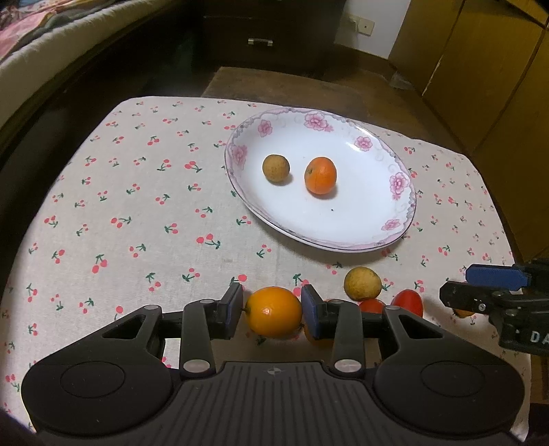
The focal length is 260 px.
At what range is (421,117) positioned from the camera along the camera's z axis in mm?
945

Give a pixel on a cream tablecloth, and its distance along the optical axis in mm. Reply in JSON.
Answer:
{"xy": [137, 213], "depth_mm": 205}

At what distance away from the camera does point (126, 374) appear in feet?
0.166

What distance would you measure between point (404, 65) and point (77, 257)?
4.841 feet

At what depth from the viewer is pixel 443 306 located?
8.01 inches

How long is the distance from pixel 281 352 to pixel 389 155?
0.232 m

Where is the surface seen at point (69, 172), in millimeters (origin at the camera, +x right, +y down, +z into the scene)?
(-227, -65, 213)

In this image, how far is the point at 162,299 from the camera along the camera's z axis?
17.1cm

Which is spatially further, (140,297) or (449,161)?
(449,161)

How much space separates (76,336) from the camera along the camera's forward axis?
13.9 cm

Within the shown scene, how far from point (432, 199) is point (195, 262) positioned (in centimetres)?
28.5

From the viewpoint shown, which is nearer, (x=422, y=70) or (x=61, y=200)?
(x=61, y=200)

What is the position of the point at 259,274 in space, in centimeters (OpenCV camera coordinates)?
(-1.2, 3.3, 19.7)

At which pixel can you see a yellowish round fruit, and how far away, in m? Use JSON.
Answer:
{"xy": [363, 283], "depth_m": 0.181}

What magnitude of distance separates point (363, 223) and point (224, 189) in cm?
13.4

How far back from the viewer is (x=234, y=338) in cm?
16.8

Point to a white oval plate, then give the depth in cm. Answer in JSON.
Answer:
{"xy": [395, 223], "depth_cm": 21.3}

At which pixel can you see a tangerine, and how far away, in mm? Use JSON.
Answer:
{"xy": [320, 176], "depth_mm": 222}

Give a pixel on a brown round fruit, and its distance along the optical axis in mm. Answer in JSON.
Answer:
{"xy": [275, 167], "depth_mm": 228}

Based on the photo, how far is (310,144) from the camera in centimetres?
28.0

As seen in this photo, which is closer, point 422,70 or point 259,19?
point 259,19

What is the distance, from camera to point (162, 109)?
0.294 meters
